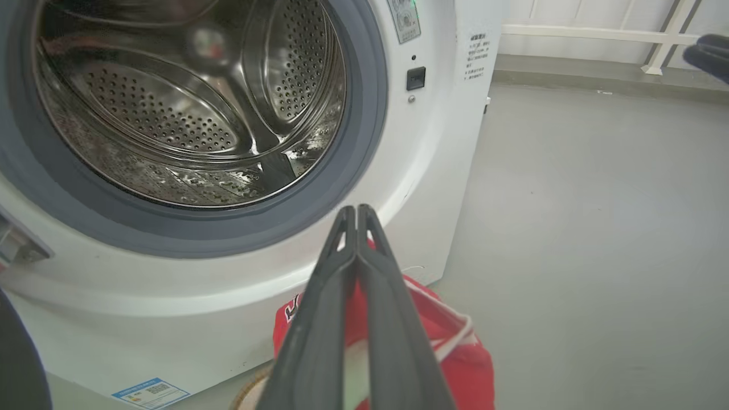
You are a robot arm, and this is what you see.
depth from camera for point x=229, y=333
A. 72.7 centimetres B. 126.0 centimetres C. 41.9 centimetres
Answer: C. 41.9 centimetres
Estimate depth: point x=631, y=43.
A. 35.9 centimetres B. 17.9 centimetres C. 144.9 centimetres D. 72.1 centimetres
Answer: C. 144.9 centimetres
What is the direct line distance between point x=244, y=265 and point x=428, y=276?
A. 37.1 centimetres B. 10.4 centimetres C. 70.0 centimetres D. 19.6 centimetres
Answer: A. 37.1 centimetres
How much is the distance from point x=631, y=43 to point x=229, y=333?
A. 324.4 centimetres B. 690.1 centimetres C. 222.4 centimetres D. 473.2 centimetres
Answer: C. 222.4 centimetres
